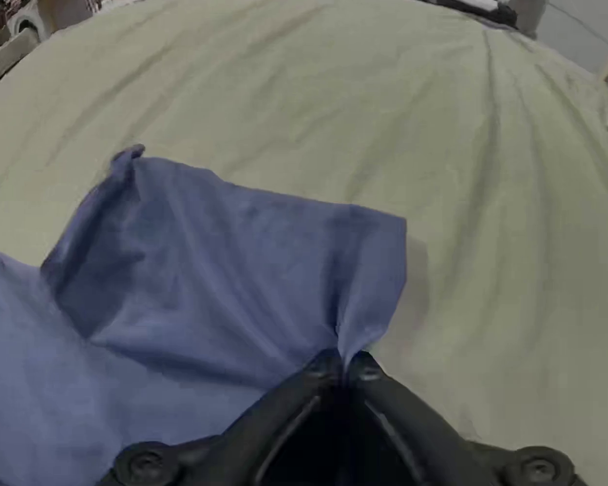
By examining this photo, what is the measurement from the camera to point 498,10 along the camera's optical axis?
4.192ft

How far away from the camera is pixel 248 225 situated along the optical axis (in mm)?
138

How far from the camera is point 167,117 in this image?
207mm

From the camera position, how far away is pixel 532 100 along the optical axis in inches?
9.26

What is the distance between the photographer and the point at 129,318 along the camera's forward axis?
0.120m

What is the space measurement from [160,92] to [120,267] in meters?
0.190

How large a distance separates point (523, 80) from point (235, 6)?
49.6cm

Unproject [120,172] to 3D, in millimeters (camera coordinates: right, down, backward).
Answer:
(-130, -47, -165)

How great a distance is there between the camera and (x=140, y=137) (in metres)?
0.197

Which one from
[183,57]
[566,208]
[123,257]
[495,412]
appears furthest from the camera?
[183,57]

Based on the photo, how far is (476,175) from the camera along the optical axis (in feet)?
0.565

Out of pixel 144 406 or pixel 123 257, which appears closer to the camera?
pixel 144 406

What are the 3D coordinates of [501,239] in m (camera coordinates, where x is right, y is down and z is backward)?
(0.126, -0.001, -0.147)

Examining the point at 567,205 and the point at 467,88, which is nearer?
the point at 567,205

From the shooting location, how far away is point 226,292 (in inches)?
4.92

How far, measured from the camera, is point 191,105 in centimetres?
21.3

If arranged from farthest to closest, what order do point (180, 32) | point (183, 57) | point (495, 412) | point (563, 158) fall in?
point (180, 32) > point (183, 57) > point (563, 158) > point (495, 412)

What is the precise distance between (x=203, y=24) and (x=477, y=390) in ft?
1.714

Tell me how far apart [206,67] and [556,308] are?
0.372 m

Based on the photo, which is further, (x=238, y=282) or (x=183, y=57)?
(x=183, y=57)

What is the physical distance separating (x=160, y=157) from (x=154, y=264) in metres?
0.092

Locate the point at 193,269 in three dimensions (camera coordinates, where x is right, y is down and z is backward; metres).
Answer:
(-0.055, 0.013, -0.132)

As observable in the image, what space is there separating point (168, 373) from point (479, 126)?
0.943 ft
